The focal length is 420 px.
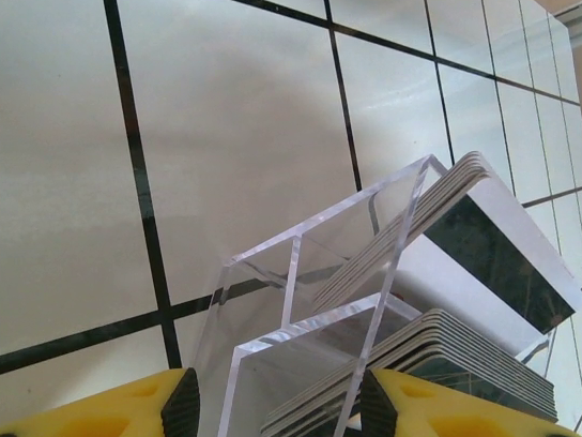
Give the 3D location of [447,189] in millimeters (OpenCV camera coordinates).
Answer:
(35, -7, 96)

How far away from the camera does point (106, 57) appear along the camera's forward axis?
0.112 meters

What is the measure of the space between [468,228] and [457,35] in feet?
0.767

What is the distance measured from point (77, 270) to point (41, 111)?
1.53 inches

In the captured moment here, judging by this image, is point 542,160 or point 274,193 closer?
point 274,193

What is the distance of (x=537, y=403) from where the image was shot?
0.116 metres

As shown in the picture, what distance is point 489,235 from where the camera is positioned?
104 millimetres

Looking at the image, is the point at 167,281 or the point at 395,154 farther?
the point at 395,154

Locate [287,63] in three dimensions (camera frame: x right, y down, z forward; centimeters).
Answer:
(-0.2, -5.9, 16.4)

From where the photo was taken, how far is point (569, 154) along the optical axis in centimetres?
47.3

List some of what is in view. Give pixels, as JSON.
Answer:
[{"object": "tray", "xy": [296, 298]}]

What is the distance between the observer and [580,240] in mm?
464

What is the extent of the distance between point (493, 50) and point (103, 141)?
1.065 ft

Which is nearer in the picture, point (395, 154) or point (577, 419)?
point (395, 154)

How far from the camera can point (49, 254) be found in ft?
0.315

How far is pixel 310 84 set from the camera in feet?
0.565

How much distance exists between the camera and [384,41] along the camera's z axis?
218mm

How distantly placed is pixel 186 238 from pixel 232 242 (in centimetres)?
1.7
